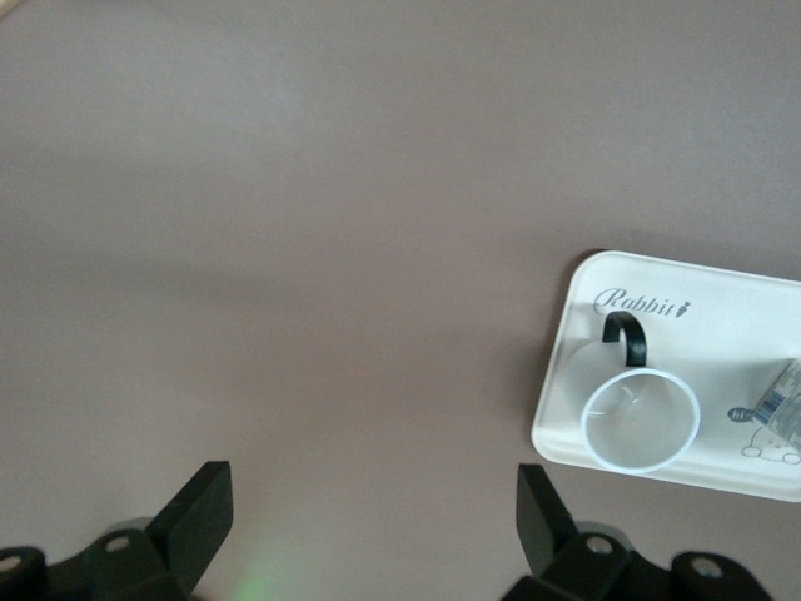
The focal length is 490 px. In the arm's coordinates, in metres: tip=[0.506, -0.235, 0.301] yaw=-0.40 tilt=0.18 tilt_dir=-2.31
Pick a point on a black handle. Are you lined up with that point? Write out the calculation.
Black handle: at (618, 319)
Where the gripper would land: (412, 289)
Offset right in the picture ≈ 0.176 m
Offset up in the picture ≈ -0.016 m
Picture right, in the arm's axes = (cos(yaw), sin(yaw)) = (cos(-0.40), sin(-0.40)) = (0.921, -0.389)
Picture up, in the arm's axes = (-sin(yaw), cos(yaw)) = (0.389, 0.921)
Move = offset right * picture right + offset up * picture up = 0.176 * (0.921, -0.389) + (-0.016) * (0.389, 0.921) = (0.156, -0.083) m
New position = tip + move = (0.506, -0.235) + (0.156, -0.083) = (0.662, -0.318) m
Distance to move = sqrt(0.156^2 + (-0.083)^2) = 0.177 m
Lined up (within 0.02 m)? 0.177 >= 0.02, so no
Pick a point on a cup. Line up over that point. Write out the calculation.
Cup: at (641, 413)
Where the gripper would land: (412, 289)
Offset right in the picture ≈ 0.219 m
Offset up in the picture ≈ -0.121 m
Picture right, in the arm's axes = (cos(yaw), sin(yaw)) = (cos(-0.40), sin(-0.40)) = (0.921, -0.389)
Picture up, in the arm's axes = (-sin(yaw), cos(yaw)) = (0.389, 0.921)
Move = offset right * picture right + offset up * picture up = 0.219 * (0.921, -0.389) + (-0.121) * (0.389, 0.921) = (0.155, -0.197) m
New position = tip + move = (0.506, -0.235) + (0.155, -0.197) = (0.661, -0.432) m
Distance to move = sqrt(0.155^2 + (-0.197)^2) = 0.251 m
Lined up before moving (within 0.02 m)? 0.251 >= 0.02, so no
